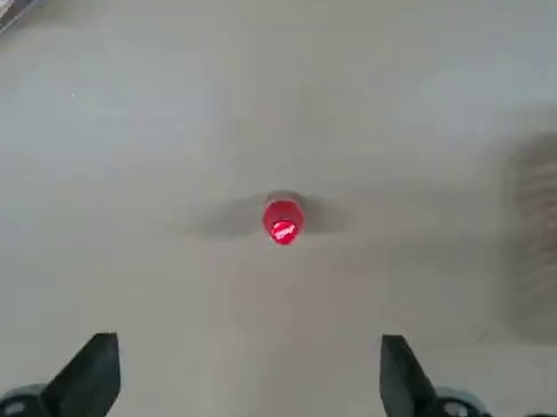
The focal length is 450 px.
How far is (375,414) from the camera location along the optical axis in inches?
27.89

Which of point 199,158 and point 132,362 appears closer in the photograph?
point 199,158

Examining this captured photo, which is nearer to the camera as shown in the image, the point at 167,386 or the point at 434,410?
the point at 434,410

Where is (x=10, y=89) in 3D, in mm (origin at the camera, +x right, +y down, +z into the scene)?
(-384, -171, 627)

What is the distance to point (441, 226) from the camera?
26.28 inches

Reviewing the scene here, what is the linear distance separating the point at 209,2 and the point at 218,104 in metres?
0.142

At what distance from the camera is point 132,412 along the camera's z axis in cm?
70.1

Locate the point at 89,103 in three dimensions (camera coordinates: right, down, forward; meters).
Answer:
(-0.271, -0.151, 0.632)

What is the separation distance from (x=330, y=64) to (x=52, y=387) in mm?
593

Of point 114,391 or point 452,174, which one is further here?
point 452,174

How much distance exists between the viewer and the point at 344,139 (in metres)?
0.646

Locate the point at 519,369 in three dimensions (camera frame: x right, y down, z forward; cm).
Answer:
(37.9, 25.3, 70.2)

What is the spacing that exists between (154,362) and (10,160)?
369 millimetres

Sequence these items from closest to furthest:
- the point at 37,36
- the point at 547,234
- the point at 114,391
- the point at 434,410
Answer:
1. the point at 434,410
2. the point at 114,391
3. the point at 37,36
4. the point at 547,234

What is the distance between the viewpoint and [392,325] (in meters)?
0.688

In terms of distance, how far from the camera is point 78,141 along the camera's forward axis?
63.9 centimetres

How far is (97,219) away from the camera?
2.152 ft

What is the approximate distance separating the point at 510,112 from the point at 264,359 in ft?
1.711

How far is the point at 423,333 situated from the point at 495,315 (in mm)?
115

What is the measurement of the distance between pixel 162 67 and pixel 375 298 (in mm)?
464

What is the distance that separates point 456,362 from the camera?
699mm

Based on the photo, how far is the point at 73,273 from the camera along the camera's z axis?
66.7 cm

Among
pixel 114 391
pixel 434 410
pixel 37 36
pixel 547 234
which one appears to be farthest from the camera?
pixel 547 234
